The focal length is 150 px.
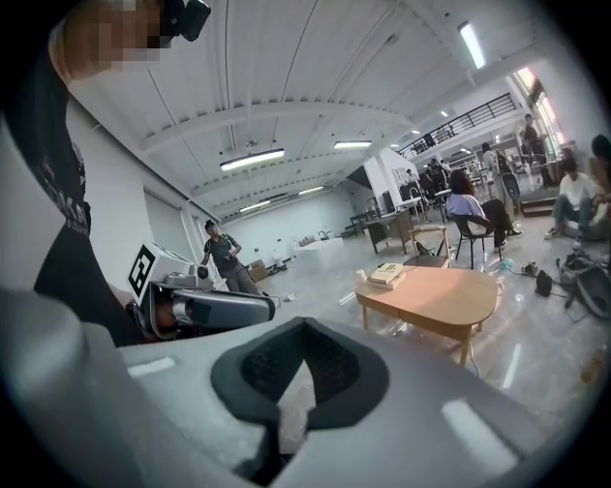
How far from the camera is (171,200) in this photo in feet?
7.477

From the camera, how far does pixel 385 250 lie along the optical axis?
9.962 ft

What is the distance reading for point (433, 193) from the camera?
3524 millimetres

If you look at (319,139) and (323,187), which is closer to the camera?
(319,139)

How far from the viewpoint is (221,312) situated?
126 millimetres

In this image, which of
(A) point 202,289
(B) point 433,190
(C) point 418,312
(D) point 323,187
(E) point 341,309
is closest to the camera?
(A) point 202,289

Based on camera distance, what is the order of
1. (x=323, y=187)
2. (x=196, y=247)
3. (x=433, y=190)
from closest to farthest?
(x=196, y=247), (x=433, y=190), (x=323, y=187)

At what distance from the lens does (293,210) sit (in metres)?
5.079

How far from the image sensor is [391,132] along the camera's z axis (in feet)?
10.777

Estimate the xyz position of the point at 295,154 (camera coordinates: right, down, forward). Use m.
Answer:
(-0.242, -2.257, 3.357)

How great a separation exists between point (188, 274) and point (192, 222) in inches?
143.84

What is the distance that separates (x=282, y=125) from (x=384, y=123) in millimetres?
2687

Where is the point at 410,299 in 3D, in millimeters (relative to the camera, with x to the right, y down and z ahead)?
(618, 328, 727)

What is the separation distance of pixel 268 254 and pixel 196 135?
3967mm

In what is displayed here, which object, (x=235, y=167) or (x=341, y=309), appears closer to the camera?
(x=341, y=309)

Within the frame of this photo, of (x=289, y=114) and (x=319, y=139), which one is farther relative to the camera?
(x=319, y=139)

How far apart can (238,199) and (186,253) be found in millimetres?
2754

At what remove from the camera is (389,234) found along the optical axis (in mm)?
2792

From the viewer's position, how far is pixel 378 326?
120.0cm

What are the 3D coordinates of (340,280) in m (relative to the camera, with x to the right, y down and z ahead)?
(0.618, 0.644, 2.514)

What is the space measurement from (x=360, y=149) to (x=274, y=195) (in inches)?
130.30

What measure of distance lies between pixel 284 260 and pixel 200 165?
3731 millimetres

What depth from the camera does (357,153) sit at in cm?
443.8
